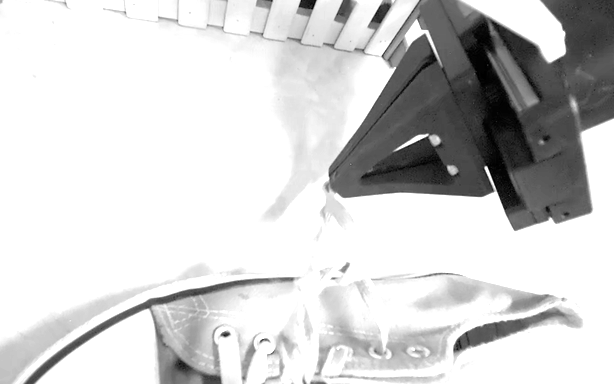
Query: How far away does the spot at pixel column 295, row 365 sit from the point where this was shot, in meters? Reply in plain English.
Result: It's 0.096 m away.
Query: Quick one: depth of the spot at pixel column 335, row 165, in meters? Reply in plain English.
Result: Its depth is about 0.183 m.
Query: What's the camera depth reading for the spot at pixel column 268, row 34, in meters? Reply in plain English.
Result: It's roughly 0.256 m from the lens.
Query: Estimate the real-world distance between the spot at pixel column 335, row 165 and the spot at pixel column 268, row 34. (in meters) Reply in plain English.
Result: Straight line: 0.131 m.
